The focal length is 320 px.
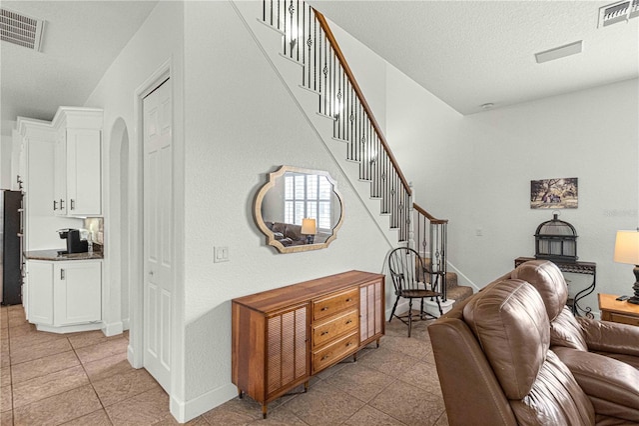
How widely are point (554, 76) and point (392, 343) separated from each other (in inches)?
146

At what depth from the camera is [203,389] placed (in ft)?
7.55

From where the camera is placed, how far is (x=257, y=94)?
2650 mm

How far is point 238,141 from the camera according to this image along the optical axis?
2520 mm

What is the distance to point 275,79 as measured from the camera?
9.16 feet

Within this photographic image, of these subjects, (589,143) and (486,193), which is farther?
(486,193)

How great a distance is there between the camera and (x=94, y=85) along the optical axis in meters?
4.08

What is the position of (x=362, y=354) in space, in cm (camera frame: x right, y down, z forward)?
(45, 145, 326)

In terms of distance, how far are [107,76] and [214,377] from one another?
3512 mm

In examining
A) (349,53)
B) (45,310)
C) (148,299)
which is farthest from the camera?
(349,53)

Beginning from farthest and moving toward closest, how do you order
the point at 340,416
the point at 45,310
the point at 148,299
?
1. the point at 45,310
2. the point at 148,299
3. the point at 340,416

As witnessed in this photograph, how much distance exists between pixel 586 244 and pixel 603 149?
1277 mm

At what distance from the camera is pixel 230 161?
2471 millimetres

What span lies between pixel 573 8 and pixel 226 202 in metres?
3.17

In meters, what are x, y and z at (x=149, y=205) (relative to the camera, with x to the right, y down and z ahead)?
(-1.50, -0.07, 2.79)

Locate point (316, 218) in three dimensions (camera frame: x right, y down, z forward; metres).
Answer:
(-0.04, 0.06, 3.19)

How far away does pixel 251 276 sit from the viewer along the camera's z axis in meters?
2.61

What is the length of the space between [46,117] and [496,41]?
6.64 metres

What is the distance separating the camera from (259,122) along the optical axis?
105 inches

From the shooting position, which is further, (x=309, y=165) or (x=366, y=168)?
(x=366, y=168)

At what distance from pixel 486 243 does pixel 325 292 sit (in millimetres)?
3649

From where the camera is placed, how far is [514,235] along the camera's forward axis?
491 centimetres

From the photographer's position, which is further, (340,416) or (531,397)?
(340,416)
